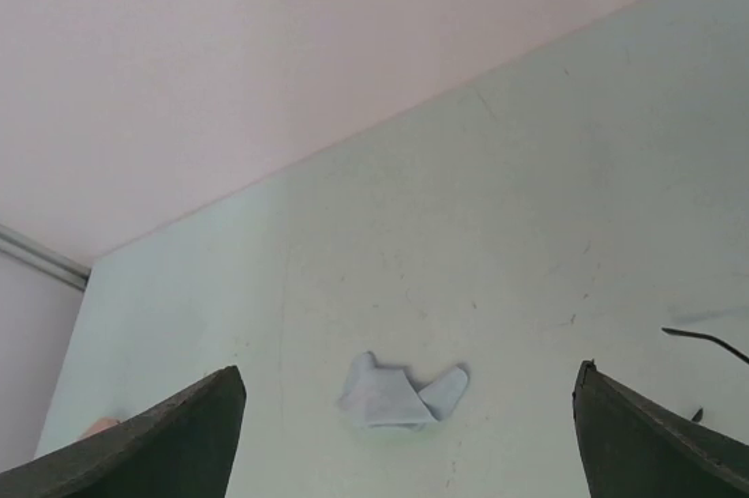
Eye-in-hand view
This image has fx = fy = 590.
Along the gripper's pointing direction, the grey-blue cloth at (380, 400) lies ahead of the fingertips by 17.3 centimeters.
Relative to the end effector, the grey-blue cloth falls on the left.
